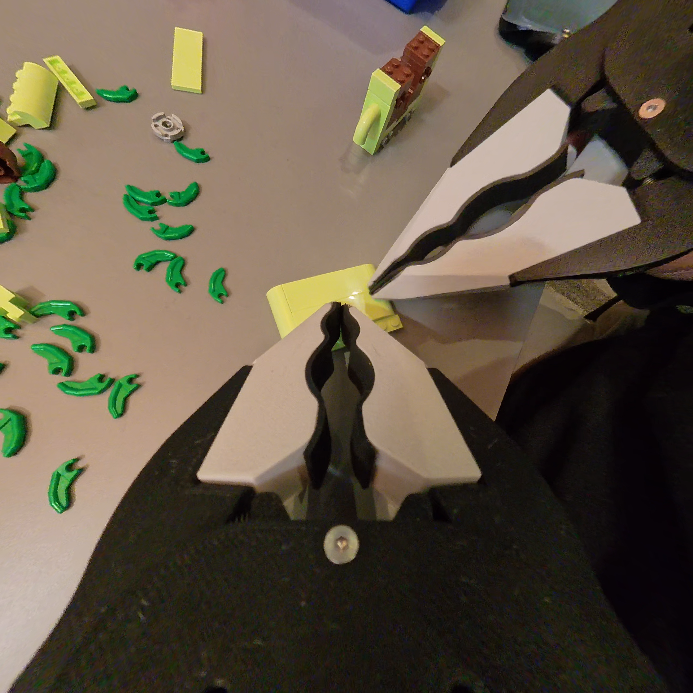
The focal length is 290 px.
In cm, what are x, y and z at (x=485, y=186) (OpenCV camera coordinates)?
(5.7, -6.6, 11.9)

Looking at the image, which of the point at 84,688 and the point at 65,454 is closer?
the point at 84,688

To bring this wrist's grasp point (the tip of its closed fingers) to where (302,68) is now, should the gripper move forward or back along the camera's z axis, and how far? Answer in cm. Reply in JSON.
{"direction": "forward", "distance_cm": 5.0}

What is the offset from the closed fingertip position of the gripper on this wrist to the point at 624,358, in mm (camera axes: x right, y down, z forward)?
(155, 21, 9)

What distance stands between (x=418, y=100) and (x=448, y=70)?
66 mm

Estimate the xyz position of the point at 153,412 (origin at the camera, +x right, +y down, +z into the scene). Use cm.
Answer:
(-8.6, 2.9, 13.0)

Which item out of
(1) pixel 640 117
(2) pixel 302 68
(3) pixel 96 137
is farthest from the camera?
(2) pixel 302 68

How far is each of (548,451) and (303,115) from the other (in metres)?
0.252

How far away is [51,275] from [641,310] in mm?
334

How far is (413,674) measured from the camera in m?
0.038

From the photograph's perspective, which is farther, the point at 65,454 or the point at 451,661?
the point at 65,454

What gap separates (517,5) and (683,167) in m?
0.317

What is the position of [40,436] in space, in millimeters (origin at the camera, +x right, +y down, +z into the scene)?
(-124, 37, 118)

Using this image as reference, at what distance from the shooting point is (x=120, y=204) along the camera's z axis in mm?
150

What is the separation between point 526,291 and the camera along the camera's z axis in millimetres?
195

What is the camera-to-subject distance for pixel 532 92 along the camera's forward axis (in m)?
0.112

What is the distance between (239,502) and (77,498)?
4.15 inches

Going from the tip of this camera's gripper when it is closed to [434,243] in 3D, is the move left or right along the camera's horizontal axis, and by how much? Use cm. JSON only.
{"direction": "right", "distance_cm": 4.2}

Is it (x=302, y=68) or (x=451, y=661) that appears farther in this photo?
(x=302, y=68)

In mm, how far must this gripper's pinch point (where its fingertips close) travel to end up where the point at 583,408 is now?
138

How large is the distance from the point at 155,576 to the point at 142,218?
0.162 meters

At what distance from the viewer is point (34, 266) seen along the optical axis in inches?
5.26

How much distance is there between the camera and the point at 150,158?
0.525 feet

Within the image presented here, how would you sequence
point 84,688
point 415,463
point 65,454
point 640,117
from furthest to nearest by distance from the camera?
point 65,454 > point 640,117 > point 415,463 > point 84,688

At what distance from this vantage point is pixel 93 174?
0.151m

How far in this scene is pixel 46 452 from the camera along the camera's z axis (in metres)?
0.117

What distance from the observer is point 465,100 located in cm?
23.2
